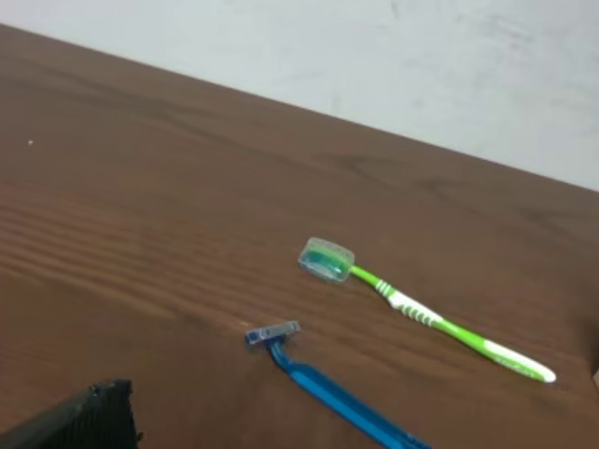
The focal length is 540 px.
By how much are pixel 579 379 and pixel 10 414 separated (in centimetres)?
32.5

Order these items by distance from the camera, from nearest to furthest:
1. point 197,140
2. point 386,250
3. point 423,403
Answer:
point 423,403 < point 386,250 < point 197,140

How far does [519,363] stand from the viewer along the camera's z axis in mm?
329

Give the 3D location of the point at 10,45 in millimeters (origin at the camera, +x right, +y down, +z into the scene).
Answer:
(-288, -182, 589)

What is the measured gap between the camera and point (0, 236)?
36.1 centimetres

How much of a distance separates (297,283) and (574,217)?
1.081 feet

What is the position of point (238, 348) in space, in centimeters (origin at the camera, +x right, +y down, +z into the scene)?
(-3.3, 7.1, 31.8)

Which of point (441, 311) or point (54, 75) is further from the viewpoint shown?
point (54, 75)

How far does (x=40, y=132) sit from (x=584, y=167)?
0.544 meters

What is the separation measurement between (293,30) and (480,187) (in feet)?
0.833

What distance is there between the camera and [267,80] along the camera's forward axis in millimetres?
603

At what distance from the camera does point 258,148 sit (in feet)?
1.694

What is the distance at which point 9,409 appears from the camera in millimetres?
269

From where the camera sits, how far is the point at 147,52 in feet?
2.018

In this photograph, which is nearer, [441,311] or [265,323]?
[265,323]

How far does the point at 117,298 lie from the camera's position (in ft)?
1.100

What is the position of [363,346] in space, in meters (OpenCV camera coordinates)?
(0.040, 0.076, 0.335)

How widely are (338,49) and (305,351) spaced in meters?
0.359

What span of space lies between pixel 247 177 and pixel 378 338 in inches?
7.69

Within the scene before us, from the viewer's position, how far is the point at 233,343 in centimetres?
32.2

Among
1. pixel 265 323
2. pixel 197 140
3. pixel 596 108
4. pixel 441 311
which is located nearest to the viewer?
pixel 265 323

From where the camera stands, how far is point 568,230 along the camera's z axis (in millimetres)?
501

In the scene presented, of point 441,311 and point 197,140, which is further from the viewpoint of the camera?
point 197,140
